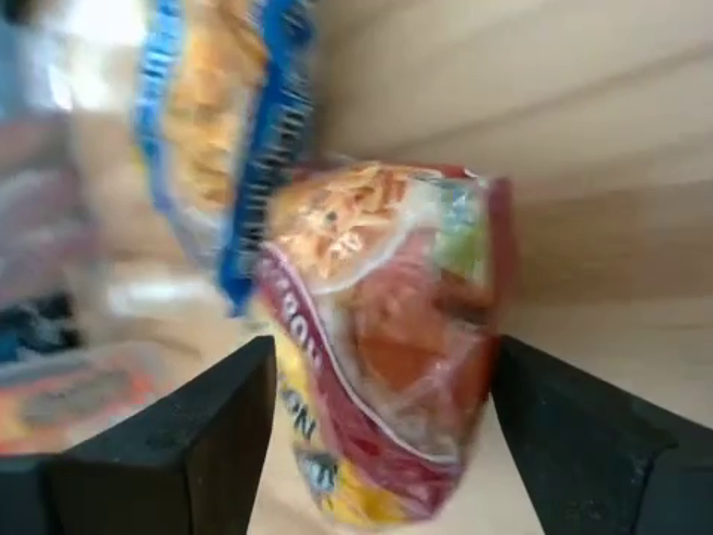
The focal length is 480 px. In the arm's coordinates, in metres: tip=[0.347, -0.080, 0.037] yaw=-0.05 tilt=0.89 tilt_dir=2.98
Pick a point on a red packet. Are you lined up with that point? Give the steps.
Red packet: pixel (383, 335)
Going straight down, the gripper lands at: (388, 352)
Gap right in the picture ≈ 0.004 m
Gap up in the picture ≈ 0.006 m
Picture right, in the arm's axes = (cos(yaw), sin(yaw)) = (cos(-0.05), sin(-0.05)) = (0.999, -0.050)
Picture up, in the arm's axes = (-sin(yaw), cos(yaw)) = (0.050, 0.999)
Move = gap right × picture right + gap up × picture up = 0.004 × (0.999, -0.050) + 0.006 × (0.050, 0.999) = (0.004, 0.006) m
Goal = tip + move = (0.347, -0.080) + (0.004, 0.006) = (0.351, -0.074) m
Length of the move = √(0.004² + 0.006²) = 0.007 m
Lined up (within 0.02 m)? 0.007 < 0.02, so yes
